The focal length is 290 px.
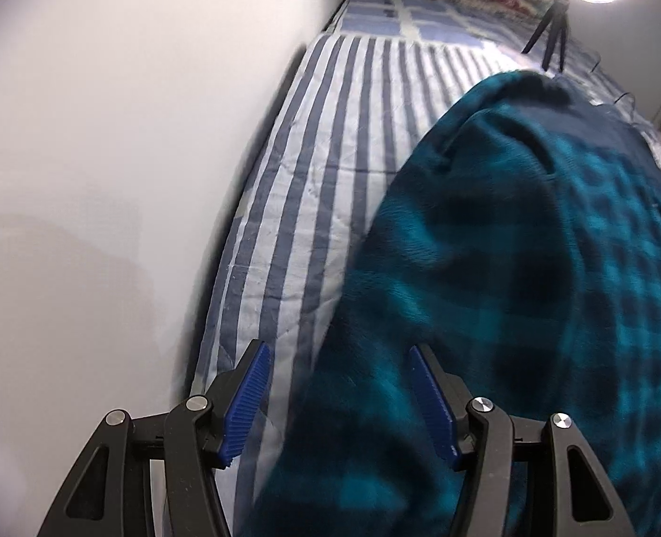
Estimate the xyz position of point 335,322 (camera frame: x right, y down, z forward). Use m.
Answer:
(0.003, 0.029, 0.156)

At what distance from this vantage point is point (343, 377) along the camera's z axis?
0.469 ft

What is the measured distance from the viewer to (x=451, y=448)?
6.4 centimetres

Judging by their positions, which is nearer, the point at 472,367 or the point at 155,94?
the point at 155,94

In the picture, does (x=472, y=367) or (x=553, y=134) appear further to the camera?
(x=553, y=134)

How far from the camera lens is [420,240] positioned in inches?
6.85

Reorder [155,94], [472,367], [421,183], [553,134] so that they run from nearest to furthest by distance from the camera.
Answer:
1. [155,94]
2. [472,367]
3. [421,183]
4. [553,134]

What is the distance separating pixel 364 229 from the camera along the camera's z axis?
19.8cm

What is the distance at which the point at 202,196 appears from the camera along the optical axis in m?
0.192

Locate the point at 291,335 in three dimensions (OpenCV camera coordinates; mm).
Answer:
(-24, 40, 170)

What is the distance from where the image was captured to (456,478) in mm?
113

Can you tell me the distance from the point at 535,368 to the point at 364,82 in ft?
1.077

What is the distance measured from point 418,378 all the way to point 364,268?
78 millimetres

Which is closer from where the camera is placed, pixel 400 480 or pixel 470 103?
pixel 400 480

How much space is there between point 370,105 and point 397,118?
3.5 centimetres

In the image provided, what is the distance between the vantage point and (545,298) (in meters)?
0.141

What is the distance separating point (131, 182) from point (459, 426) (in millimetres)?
170

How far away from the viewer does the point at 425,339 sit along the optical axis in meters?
0.152

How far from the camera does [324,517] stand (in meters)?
0.111

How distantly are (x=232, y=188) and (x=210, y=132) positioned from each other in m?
0.062

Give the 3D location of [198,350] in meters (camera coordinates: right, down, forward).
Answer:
(-0.102, 0.063, 0.201)

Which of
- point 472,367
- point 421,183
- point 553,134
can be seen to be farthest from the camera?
point 553,134

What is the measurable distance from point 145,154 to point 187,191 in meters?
0.051
